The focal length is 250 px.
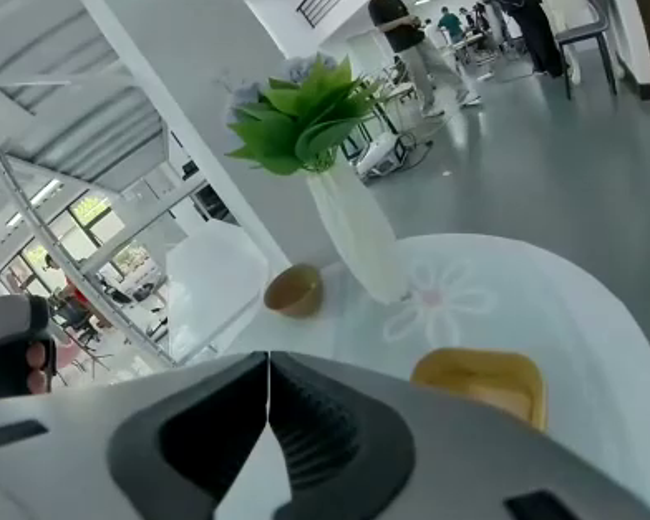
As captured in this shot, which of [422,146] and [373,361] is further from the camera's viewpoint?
[422,146]

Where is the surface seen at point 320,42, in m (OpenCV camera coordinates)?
(0.154, -5.029, 4.627)

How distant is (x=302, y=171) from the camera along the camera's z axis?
260 mm

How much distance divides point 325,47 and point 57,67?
19.814 ft

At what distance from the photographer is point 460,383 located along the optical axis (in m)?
0.233

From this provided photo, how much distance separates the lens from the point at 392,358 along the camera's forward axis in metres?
0.303

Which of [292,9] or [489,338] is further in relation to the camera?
[292,9]

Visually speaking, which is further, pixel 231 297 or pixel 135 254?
pixel 135 254

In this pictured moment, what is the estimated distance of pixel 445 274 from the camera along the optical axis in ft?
1.171

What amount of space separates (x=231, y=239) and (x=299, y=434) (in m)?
1.466

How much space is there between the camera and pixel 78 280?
44.4 cm

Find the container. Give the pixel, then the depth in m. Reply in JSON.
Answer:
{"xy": [480, 383], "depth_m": 0.223}

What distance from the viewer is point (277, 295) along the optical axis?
0.470 metres

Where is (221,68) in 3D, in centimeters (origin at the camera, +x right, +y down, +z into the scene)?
(-17.6, -35.3, 35.2)

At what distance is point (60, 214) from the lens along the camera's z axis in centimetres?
315.8

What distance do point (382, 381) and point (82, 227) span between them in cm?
585.9

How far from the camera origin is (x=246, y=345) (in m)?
0.447

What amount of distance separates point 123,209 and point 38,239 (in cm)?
463.3
